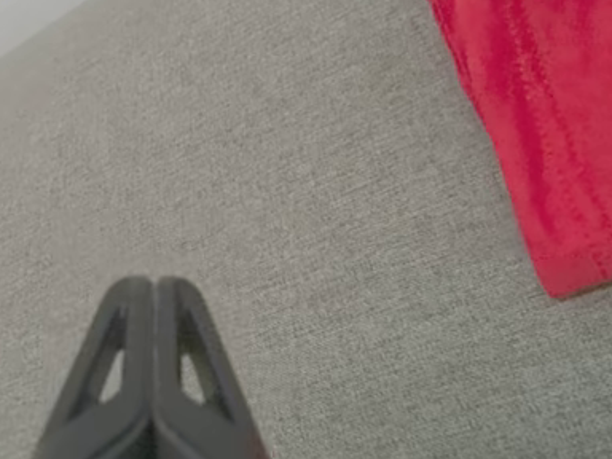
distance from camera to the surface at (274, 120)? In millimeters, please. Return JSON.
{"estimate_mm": 284}
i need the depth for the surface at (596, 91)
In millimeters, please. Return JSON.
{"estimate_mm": 210}
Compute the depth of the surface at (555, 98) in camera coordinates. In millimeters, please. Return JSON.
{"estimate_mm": 212}
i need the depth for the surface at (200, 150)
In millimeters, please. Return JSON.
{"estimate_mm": 293}
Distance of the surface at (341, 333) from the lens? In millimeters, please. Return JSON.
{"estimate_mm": 227}
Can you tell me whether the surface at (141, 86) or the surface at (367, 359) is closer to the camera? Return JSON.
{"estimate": "surface at (367, 359)"}
